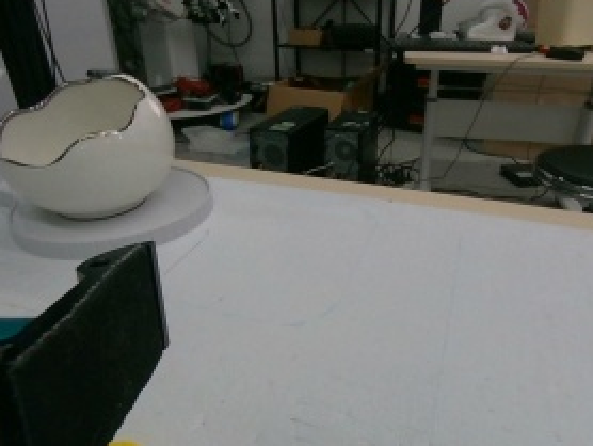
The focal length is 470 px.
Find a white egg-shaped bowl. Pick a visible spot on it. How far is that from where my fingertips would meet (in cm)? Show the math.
Where the fingertips would meet: pixel (369, 267), depth ≈ 11.2 cm
White egg-shaped bowl: pixel (82, 146), depth ≈ 32.5 cm
Ahead = object depth - fingertip depth = 32.5 - 11.2 = 21.3 cm
Right of the fingertips ≈ -18.6 cm
Down from the fingertips ≈ -7.3 cm
Distance = √(ahead² + right² + down²) = √(21.3² + (-18.6)² + (-7.3)²) = 29.2 cm
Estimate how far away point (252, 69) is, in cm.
324.3
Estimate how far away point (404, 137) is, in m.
2.519
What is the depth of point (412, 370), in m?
0.253
